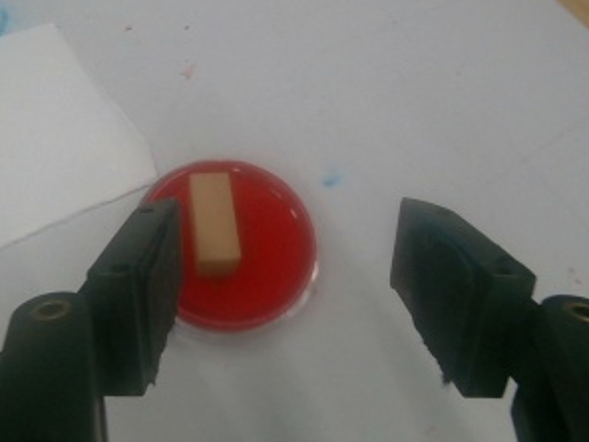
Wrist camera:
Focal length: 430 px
Straight-line distance, the point at (365, 427) to the point at (273, 120), in millimeters?
=> 152
Looking at this photo, what's the depth of the point at (538, 170), in millimeters?
=> 270
Which is nearest the camera out of the point at (568, 132) and the point at (323, 148)?
=> point at (323, 148)
Which is farther out, the point at (365, 427) or the point at (273, 120)?
=> point at (273, 120)
Need depth of the point at (182, 439) from the camera. I need it in millimeters.
=> 157
Need depth of the point at (184, 405) from the camera. I need it in millimeters.
=> 162
